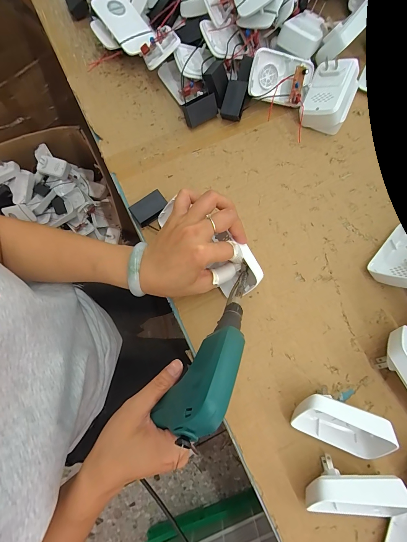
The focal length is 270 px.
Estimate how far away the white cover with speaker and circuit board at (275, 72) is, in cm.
38.7
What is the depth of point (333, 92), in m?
0.370
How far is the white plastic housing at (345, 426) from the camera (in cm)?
29.5
